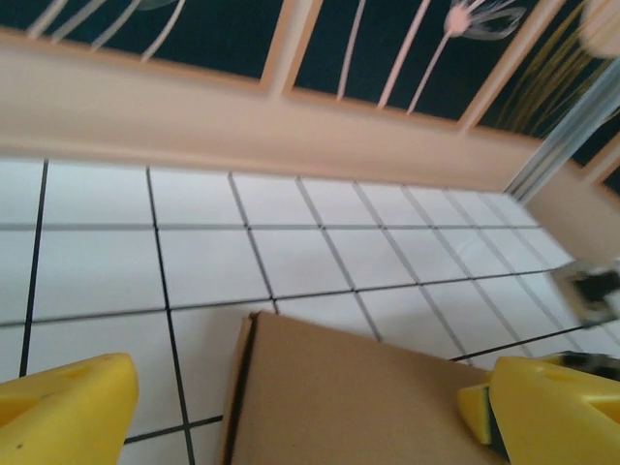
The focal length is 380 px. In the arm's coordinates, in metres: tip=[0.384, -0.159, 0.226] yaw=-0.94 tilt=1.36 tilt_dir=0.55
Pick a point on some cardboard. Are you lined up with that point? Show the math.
Cardboard: at (320, 394)
Spot straight below the gripper: below the image
Error right in the image ≈ 0.062 m
Error up in the image ≈ 0.078 m
Image right, in the arm's axes = (cos(yaw), sin(yaw)) = (cos(-0.94), sin(-0.94)) = (0.590, -0.808)
Image up, in the arm's axes = (-sin(yaw), cos(yaw)) = (0.808, 0.590)
Move = error right × image right + error up × image up = 0.062 × (0.590, -0.808) + 0.078 × (0.808, 0.590) = (0.100, -0.004) m
Goal = tip + move = (0.384, -0.159) + (0.100, -0.004) = (0.484, -0.163) m
Distance to move = √(0.100² + (-0.004)²) = 0.100 m
Lined up (within 0.02 m)? 0.100 ≥ 0.02, so no
